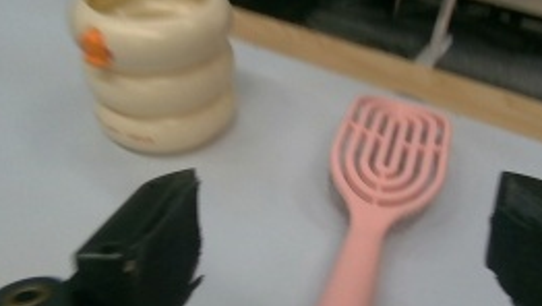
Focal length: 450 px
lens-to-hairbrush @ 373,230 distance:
24.9 centimetres
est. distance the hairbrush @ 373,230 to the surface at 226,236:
8.9 centimetres
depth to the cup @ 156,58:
27.4 centimetres
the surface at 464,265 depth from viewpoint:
26.0 centimetres
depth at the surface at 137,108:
29.6 centimetres
